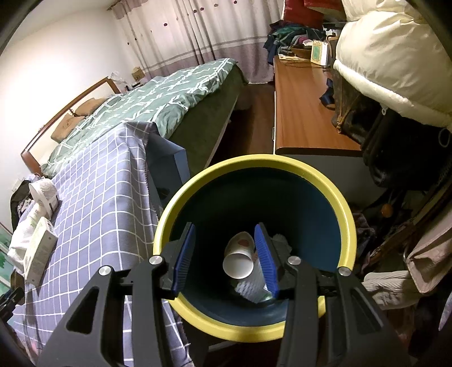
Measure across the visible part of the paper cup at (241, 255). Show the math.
Real size ≈ 4.9 cm
Edge pixels: (224, 254), (252, 256)
Size in the image = √((252 - 224)² + (256 - 254)²) = 28 px
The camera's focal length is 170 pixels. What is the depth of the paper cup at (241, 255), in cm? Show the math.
Distance = focal length · real size / size in the image = 170 · 4.9 / 28 = 29.8 cm
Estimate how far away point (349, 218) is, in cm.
15.2
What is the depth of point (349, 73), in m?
0.16
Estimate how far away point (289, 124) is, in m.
0.50
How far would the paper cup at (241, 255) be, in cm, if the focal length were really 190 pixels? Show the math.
Distance = focal length · real size / size in the image = 190 · 4.9 / 28 = 33.3 cm
